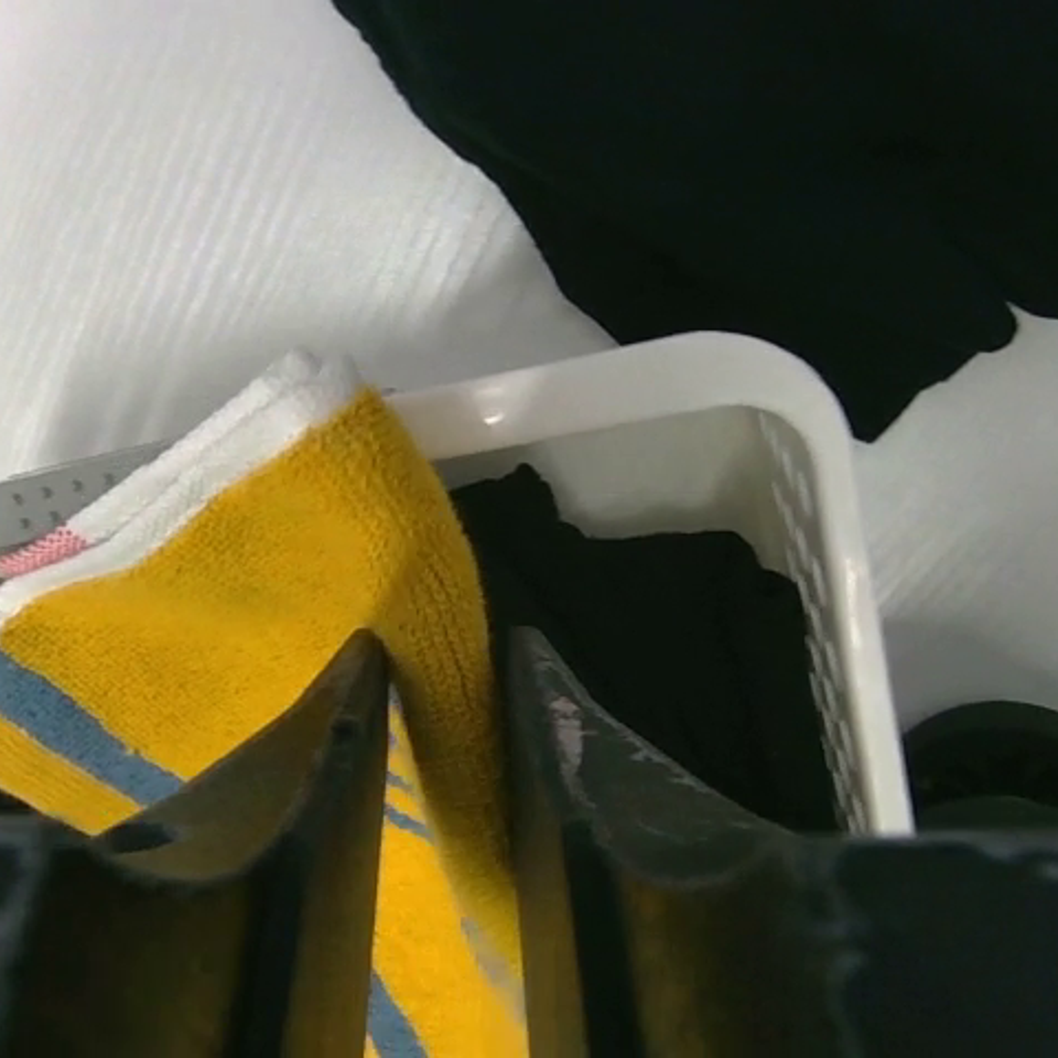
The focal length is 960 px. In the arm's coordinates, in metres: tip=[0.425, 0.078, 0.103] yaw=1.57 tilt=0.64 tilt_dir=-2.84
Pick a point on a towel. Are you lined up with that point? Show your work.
Towel: pixel (236, 574)
Spot straight below the gripper: (445, 650)
Gap right in the image ≈ -0.028 m
Gap up in the image ≈ 0.015 m
Image right, in the arm's axes = (cos(yaw), sin(yaw)) = (cos(1.57), sin(1.57)) = (0.001, 1.000)
Image up, in the arm's axes = (-sin(yaw), cos(yaw)) = (-1.000, 0.001)
Move = gap right × image right + gap up × image up = -0.028 × (0.001, 1.000) + 0.015 × (-1.000, 0.001) = (-0.015, -0.028) m
Target = tip + move = (0.425, 0.078) + (-0.015, -0.028) = (0.410, 0.050) m
Distance to move = √((-0.015)² + (-0.028)²) = 0.032 m
Lined up (within 0.02 m)? 0.032 ≥ 0.02, so no
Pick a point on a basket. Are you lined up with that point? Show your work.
Basket: pixel (655, 375)
Spot straight below the gripper: (445, 650)
Gap right in the image ≈ 0.031 m
Gap up in the image ≈ 0.043 m
Image right, in the arm's axes = (cos(yaw), sin(yaw)) = (cos(1.57), sin(1.57)) = (0.001, 1.000)
Image up, in the arm's axes = (-sin(yaw), cos(yaw)) = (-1.000, 0.001)
Move = gap right × image right + gap up × image up = 0.031 × (0.001, 1.000) + 0.043 × (-1.000, 0.001) = (-0.043, 0.031) m
Target = tip + move = (0.425, 0.078) + (-0.043, 0.031) = (0.382, 0.109) m
Distance to move = √((-0.043)² + 0.031²) = 0.053 m
Lined up (within 0.02 m)? 0.053 ≥ 0.02, so no
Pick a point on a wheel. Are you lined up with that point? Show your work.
Wheel: pixel (1030, 761)
Spot straight below the gripper: (445, 650)
Gap right in the image ≈ 0.112 m
Gap up in the image ≈ -0.045 m
Image right, in the arm's axes = (cos(yaw), sin(yaw)) = (cos(1.57), sin(1.57)) = (0.001, 1.000)
Image up, in the arm's axes = (-sin(yaw), cos(yaw)) = (-1.000, 0.001)
Move = gap right × image right + gap up × image up = 0.112 × (0.001, 1.000) + (-0.045) × (-1.000, 0.001) = (0.045, 0.112) m
Target = tip + move = (0.425, 0.078) + (0.045, 0.112) = (0.470, 0.190) m
Distance to move = √(0.045² + 0.112²) = 0.121 m
Lined up (within 0.02 m)? 0.121 ≥ 0.02, so no
